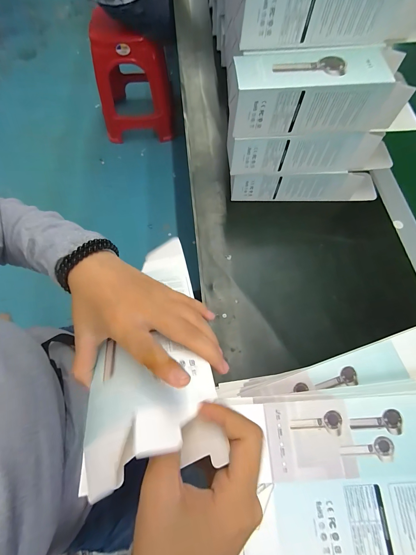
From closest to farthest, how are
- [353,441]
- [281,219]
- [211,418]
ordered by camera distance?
[211,418], [353,441], [281,219]

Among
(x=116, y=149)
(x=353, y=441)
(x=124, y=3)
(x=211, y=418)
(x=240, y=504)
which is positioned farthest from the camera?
(x=116, y=149)

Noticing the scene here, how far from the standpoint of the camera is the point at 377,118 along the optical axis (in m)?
0.307

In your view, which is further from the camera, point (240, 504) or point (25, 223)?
point (25, 223)

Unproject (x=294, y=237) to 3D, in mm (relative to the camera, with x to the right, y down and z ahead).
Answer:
(133, -64, 407)

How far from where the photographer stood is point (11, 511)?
178 mm

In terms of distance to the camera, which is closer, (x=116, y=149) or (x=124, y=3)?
(x=124, y=3)

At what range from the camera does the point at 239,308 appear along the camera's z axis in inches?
14.25

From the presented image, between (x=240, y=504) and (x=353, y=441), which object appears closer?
(x=240, y=504)

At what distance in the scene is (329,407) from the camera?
0.233 meters

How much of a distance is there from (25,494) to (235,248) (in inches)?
13.35

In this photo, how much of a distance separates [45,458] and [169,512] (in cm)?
13.7

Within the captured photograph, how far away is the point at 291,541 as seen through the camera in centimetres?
21.0

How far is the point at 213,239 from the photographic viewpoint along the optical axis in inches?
15.85

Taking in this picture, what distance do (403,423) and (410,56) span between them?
98.2 cm

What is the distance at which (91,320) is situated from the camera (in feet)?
0.708

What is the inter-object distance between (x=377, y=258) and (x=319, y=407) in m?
0.258

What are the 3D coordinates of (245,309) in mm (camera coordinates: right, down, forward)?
(51, 42, 362)

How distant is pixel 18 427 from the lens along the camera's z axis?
0.677 ft

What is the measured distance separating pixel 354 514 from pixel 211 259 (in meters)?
0.293

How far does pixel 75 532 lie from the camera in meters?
0.329

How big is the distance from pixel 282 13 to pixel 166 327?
0.330 metres

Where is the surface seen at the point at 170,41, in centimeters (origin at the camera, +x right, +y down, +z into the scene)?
(-15.9, -99.3, 104.3)
